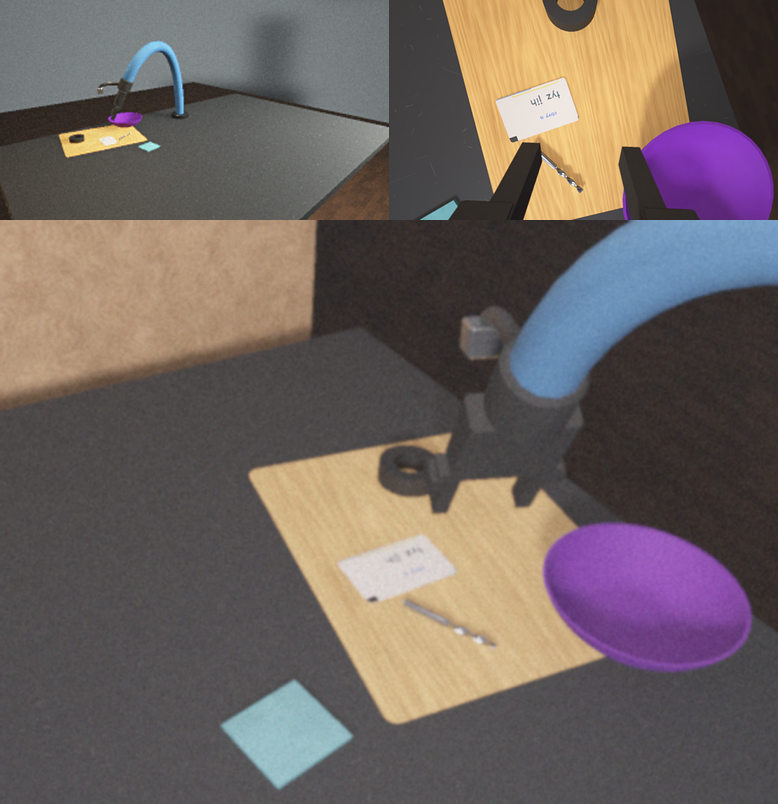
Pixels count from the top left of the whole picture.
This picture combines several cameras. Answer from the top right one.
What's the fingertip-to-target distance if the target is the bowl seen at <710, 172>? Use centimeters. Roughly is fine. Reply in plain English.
From the end effector fingertips to the bowl seen at <710, 172> it is 19 cm.
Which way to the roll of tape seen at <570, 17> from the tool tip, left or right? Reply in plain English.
To bring the tool in line with the roll of tape seen at <570, 17>, nudge it left.
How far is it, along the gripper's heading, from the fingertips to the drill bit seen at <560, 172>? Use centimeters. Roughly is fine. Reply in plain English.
In the gripper's forward direction, the gap from the tips to the drill bit seen at <560, 172> measures 5 cm.
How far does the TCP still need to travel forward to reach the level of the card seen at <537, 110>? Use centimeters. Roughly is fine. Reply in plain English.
The gripper's remaining advance to be level with the card seen at <537, 110> is 8 cm.
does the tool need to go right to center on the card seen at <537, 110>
nope
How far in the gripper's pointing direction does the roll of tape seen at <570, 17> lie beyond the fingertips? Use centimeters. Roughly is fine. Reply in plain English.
The gripper's remaining advance to be level with the roll of tape seen at <570, 17> is 11 cm.
